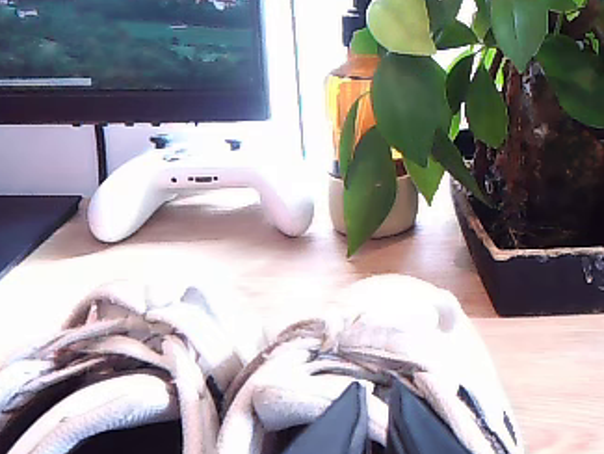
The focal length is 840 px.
Answer this for the image: the surface at (112, 200) closer to the camera than the surface at (400, 330)? Answer yes or no.
Answer:
no
farther from camera: the surface at (497, 200) or the white game controller at pixel (194, 179)?
Answer:
The white game controller at pixel (194, 179) is deeper.
Find the distance between the surface at (313, 0) and the camera. (in cm)
Answer:
Somewhere near 54.4 cm.
Camera-to-surface at (134, 168) range (cm)?
Answer:
That's 61.0 cm.
Find the depth of the surface at (84, 253). (in cm)
Answer:
Approximately 58.7 cm.
How far from the camera would you say the surface at (498, 267) is (cm)?
Answer:
Somewhere near 45.0 cm.
